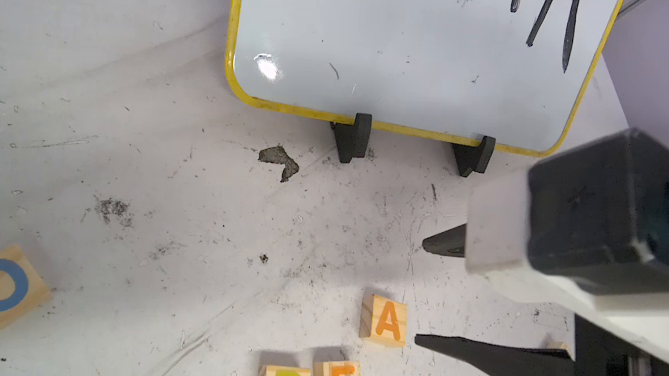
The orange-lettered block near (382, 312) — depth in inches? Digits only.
10.8
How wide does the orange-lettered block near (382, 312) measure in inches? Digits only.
1.4
